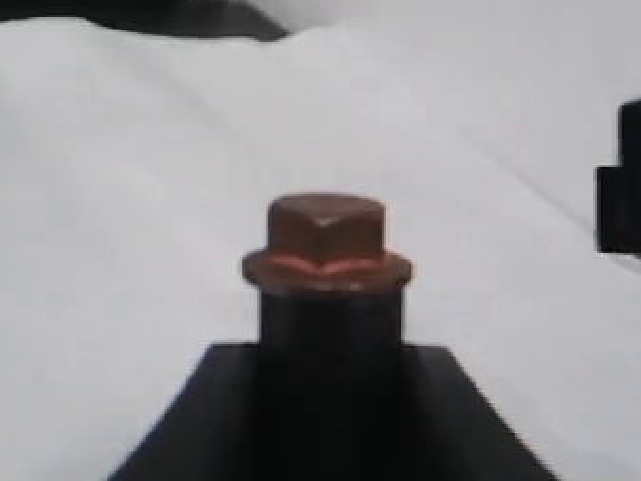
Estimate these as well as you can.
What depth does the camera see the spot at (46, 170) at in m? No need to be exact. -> 0.46 meters
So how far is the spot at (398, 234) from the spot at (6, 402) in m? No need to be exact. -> 0.30 meters
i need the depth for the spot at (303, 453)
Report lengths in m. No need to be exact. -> 0.10 meters
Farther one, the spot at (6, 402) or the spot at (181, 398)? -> the spot at (6, 402)
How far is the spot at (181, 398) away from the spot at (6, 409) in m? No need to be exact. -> 0.25 meters
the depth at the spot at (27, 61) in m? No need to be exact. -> 0.54 meters
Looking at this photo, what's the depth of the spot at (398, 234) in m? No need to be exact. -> 0.58 meters
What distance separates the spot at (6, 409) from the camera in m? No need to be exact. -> 0.33 meters
